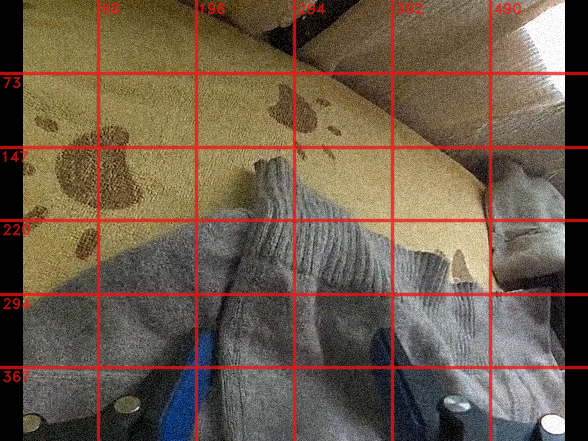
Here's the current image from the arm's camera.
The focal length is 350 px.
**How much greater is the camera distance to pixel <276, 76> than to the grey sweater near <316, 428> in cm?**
Just about 12.3 cm.

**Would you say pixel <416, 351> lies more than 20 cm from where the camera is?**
Nope.

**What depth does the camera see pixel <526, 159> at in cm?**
Close to 35.5 cm.

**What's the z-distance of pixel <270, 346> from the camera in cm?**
It's about 12.0 cm away.

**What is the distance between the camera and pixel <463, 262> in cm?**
The depth is 26.9 cm.

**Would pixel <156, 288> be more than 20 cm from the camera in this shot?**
Nope.

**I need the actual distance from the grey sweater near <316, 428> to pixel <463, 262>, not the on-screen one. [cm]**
About 21.2 cm, straight-line.

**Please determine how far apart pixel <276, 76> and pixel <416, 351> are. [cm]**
roughly 19.4 cm

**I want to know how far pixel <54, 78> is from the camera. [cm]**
Depth: 13.8 cm.

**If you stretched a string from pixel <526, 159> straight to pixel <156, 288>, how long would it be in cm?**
Somewhere around 42.0 cm.

